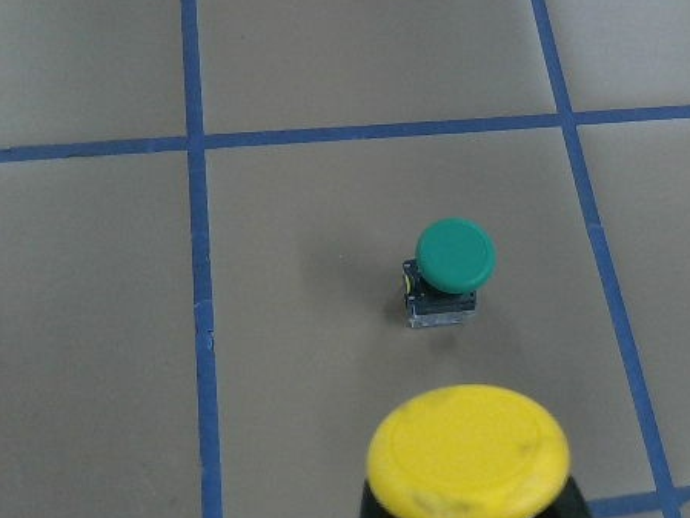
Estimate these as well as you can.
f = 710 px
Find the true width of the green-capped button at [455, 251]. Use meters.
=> around 0.037 meters
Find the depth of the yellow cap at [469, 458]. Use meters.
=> around 0.144 meters
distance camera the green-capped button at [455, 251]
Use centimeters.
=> around 34.2 centimeters
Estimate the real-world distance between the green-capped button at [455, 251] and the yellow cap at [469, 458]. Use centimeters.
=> around 20.3 centimeters
